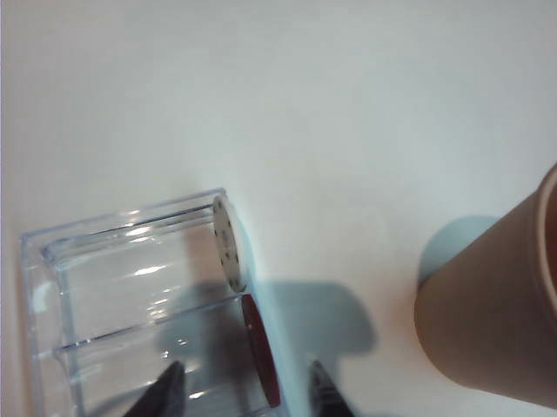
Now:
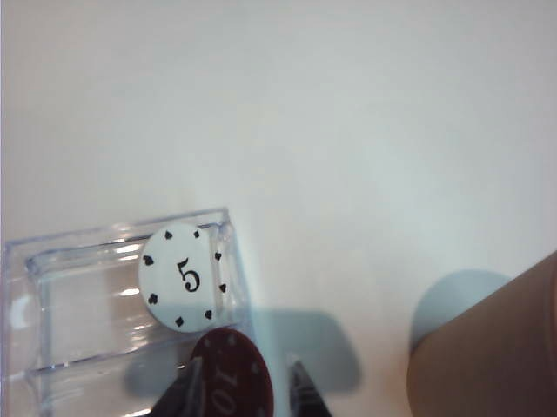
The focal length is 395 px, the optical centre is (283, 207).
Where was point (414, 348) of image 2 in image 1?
[421, 286]
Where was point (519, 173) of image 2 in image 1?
[528, 126]
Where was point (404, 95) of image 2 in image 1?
[418, 51]
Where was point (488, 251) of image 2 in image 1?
[494, 200]
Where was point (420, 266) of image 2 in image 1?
[429, 213]
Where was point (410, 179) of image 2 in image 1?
[422, 133]
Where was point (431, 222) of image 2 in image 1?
[440, 174]
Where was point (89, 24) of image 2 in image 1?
out of view
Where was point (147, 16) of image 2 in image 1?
out of view
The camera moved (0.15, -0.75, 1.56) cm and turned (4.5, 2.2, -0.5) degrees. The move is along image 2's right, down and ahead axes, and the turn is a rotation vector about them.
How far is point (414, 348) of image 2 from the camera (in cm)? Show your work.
Same point in image 1: (421, 286)
Lens distortion: small
Without the rotation = (421, 286) rotated by (-4.5, -2.2, 0.5) degrees = (406, 319)
Shift in y = 319 - 348 = -29 px
Pixels from centre = 319 - 207 = 112 px
Depth = (focal length * move down - pixels from centre * move ahead) / shift = (395 * (-0.75) - 112 * 1.56) / (-29) = (-296.25 - 174.72) / (-29) = -470.97 / (-29) = 16.2 cm
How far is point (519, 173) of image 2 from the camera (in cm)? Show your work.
Same point in image 1: (528, 126)
Lens distortion: small
Without the rotation = (528, 126) rotated by (-4.5, -2.2, 0.5) degrees = (505, 161)
Shift in x = 505 - 519 = -14 px
Pixels from centre = 505 - 283 = 222 px
Depth = (focal length * move right - pixels from centre * move ahead) / shift = (395 * 0.15 - 222 * 1.56) / (-14) = (59.25 - 346.32) / (-14) = -287.07 / (-14) = 20.5 cm
